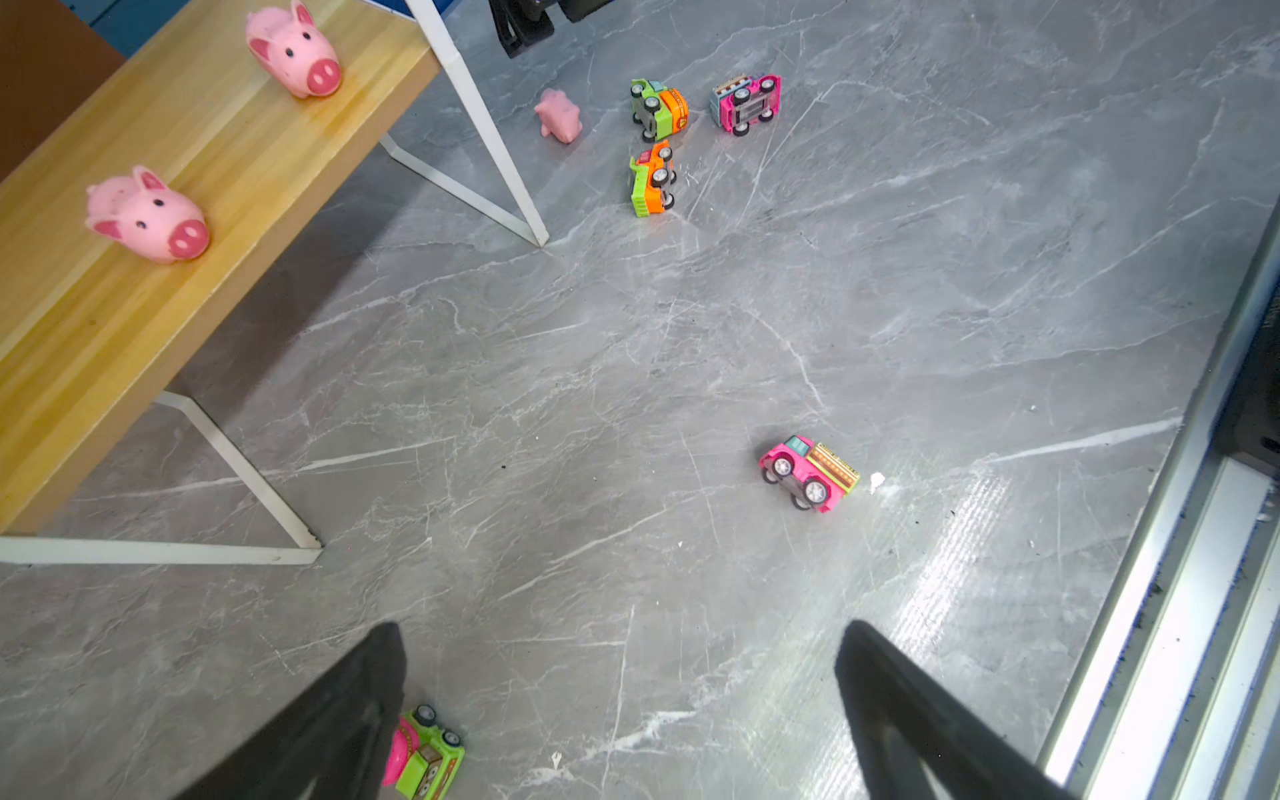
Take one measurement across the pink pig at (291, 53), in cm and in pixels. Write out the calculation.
Physical size ≈ 3.0 cm
Edges: (267, 69), (321, 34)
Size in the image = √((321 - 267)² + (69 - 34)²) = 64 px
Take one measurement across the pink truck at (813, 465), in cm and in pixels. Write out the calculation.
Physical size ≈ 3.3 cm
Edges: (790, 493), (828, 448)
Size in the image = √((828 - 790)² + (493 - 448)²) = 59 px
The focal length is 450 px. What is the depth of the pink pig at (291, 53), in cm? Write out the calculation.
Depth = focal length · physical size / size in the image = 450 · 3.0 / 64 = 21.1 cm
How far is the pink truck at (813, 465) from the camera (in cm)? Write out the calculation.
Depth = focal length · physical size / size in the image = 450 · 3.3 / 59 = 25.2 cm
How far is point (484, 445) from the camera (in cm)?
33.3
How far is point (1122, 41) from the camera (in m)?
0.34
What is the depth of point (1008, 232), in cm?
31.3
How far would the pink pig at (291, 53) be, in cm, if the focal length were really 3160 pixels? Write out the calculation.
Depth = focal length · physical size / size in the image = 3160 · 3.0 / 64 = 148.1 cm
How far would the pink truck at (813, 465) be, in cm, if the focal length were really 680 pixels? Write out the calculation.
Depth = focal length · physical size / size in the image = 680 · 3.3 / 59 = 38.0 cm
